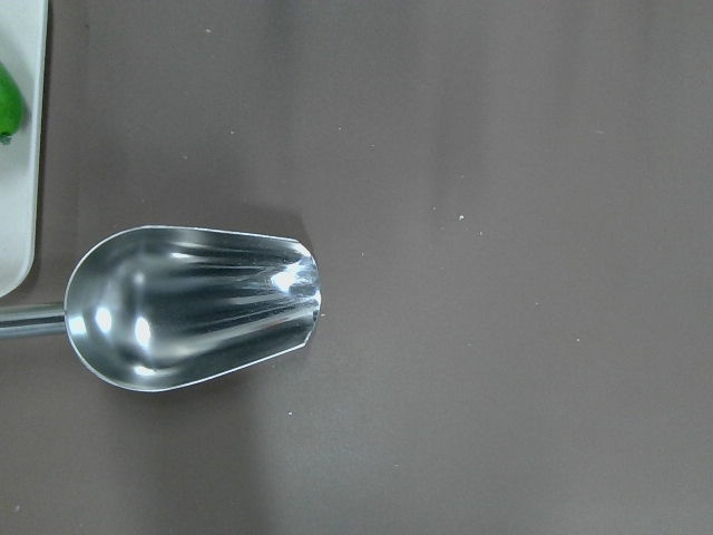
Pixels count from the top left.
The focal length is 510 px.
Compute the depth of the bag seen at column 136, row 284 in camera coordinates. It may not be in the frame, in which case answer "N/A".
N/A
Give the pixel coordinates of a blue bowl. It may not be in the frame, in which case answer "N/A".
N/A
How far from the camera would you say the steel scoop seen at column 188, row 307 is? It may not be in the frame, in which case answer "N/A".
321 millimetres.
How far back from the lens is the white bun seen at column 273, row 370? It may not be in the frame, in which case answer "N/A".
N/A
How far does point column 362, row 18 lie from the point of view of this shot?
329 millimetres.
